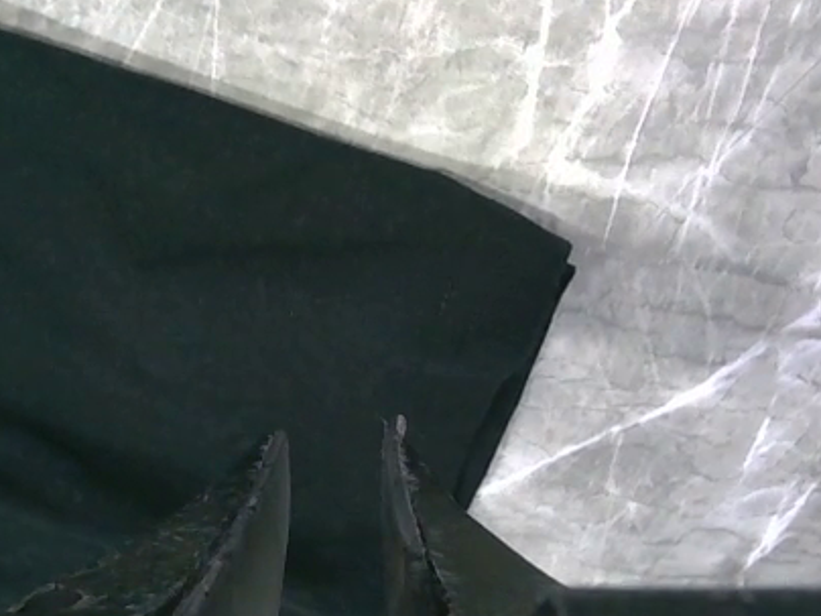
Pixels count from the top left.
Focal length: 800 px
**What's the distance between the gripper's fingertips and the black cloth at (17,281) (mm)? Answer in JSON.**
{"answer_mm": 116}

